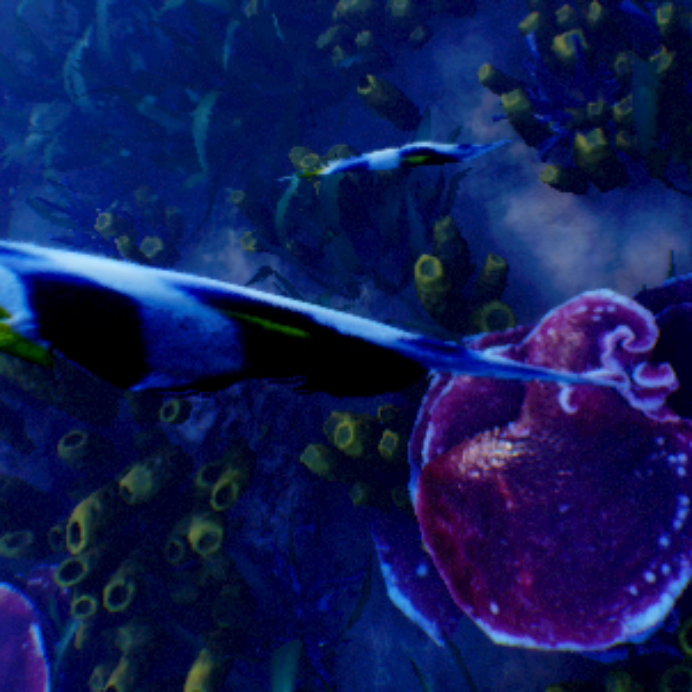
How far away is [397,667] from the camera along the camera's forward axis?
3.42 m

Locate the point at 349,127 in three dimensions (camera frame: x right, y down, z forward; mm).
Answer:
(23, -1432, 4573)

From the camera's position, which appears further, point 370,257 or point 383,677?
point 370,257

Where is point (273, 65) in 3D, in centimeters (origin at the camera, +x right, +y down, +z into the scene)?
(-49, -191, 470)

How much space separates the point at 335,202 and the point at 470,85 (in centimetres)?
112

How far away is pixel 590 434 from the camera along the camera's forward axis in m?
2.45

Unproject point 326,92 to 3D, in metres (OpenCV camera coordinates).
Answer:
(-0.13, -1.70, 4.68)

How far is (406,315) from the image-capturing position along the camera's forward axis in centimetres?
394

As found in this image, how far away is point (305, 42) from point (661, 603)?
364 centimetres

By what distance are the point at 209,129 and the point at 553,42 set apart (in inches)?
84.4

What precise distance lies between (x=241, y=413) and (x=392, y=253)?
4.08 ft

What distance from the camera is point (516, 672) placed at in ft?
10.3

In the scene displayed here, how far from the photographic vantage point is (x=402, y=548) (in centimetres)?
344

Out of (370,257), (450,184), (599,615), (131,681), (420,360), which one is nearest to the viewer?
(420,360)

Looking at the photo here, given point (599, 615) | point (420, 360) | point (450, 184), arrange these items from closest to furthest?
point (420, 360), point (599, 615), point (450, 184)

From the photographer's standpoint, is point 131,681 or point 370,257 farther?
point 370,257

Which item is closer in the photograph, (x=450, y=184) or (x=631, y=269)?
(x=631, y=269)

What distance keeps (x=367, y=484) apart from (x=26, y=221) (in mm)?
4265

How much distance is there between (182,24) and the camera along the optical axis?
16.5 feet

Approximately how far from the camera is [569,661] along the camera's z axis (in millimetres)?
3065

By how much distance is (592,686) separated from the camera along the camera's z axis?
9.16ft

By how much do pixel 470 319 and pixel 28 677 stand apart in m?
2.53

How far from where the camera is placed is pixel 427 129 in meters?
3.85
